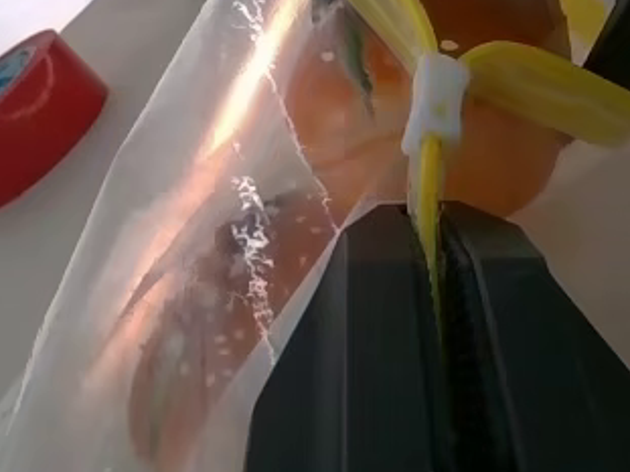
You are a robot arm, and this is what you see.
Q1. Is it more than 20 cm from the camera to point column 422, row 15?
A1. No

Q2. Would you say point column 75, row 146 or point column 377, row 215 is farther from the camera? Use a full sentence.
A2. Comparing point column 377, row 215 and point column 75, row 146, the more distant object is point column 75, row 146.

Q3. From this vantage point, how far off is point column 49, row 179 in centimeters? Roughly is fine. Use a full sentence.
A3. The distance from the camera to point column 49, row 179 is 49 cm.

